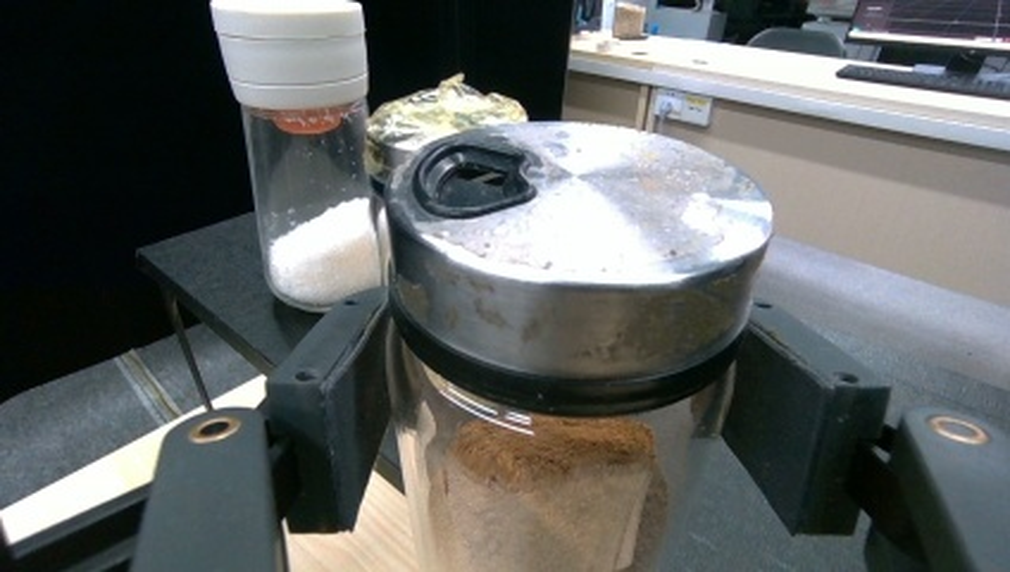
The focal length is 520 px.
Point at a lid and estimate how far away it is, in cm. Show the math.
Pixel: (291, 41)
Edge pixels: (222, 54), (365, 54)
Size in the image = 365 - 222 = 143 px
Real size ≈ 5.4 cm
Distance from the camera = focal length × real size / size in the image = 520 × 5.4 / 143 = 19.6 cm
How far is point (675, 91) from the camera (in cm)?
153.9
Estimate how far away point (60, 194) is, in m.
0.973
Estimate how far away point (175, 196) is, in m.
1.109
